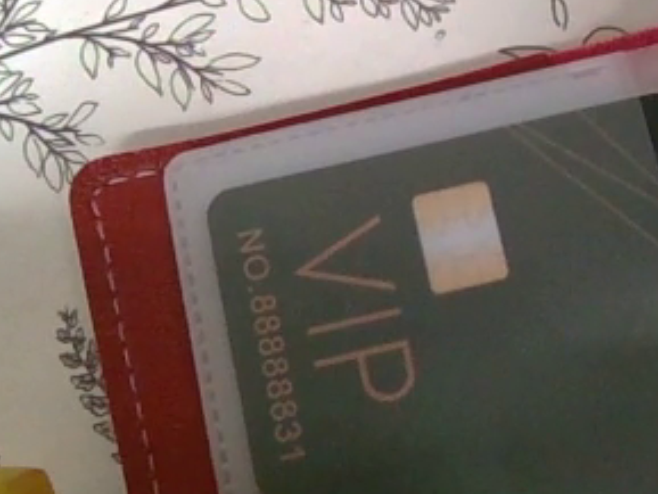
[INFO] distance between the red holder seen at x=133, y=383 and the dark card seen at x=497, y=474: 42 millimeters
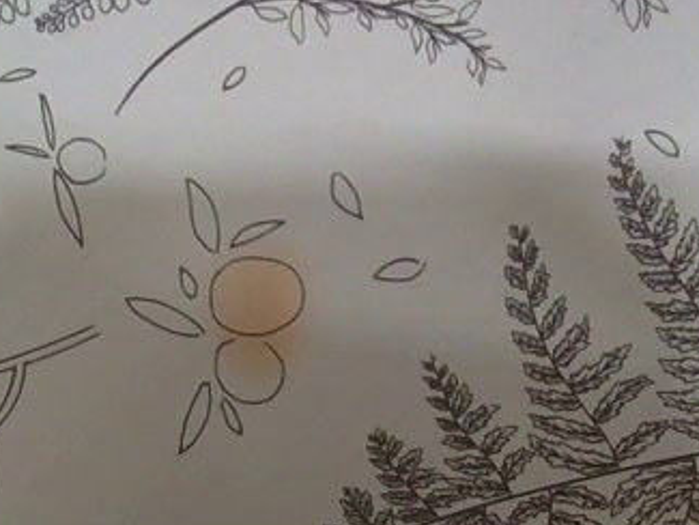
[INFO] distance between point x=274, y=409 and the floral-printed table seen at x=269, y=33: 51 millimeters
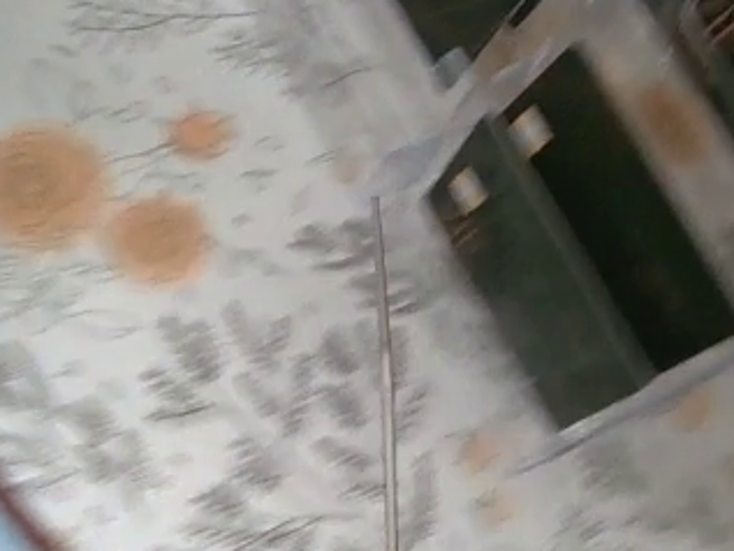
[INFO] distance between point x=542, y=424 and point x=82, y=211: 158 millimeters
